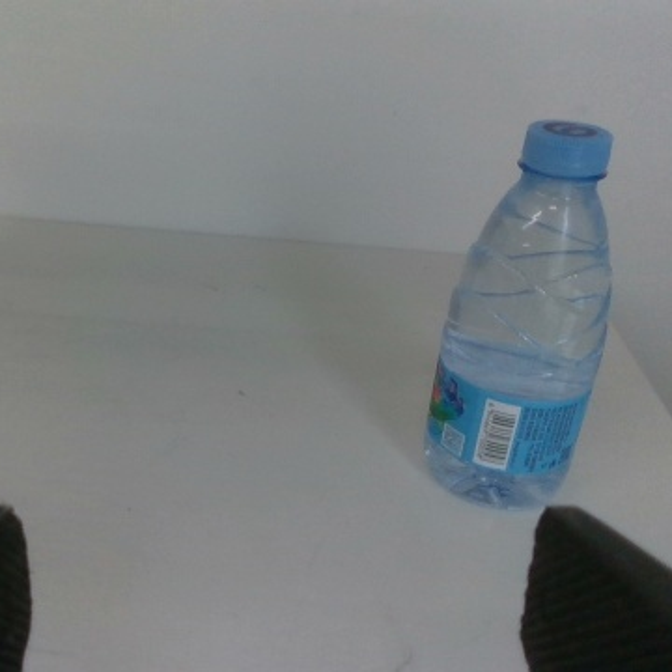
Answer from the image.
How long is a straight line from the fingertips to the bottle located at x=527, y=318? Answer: Looks like 25.4 cm.
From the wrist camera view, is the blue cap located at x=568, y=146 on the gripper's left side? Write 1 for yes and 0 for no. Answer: 0
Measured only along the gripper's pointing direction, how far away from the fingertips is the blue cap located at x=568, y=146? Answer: Roughly 21.9 cm.
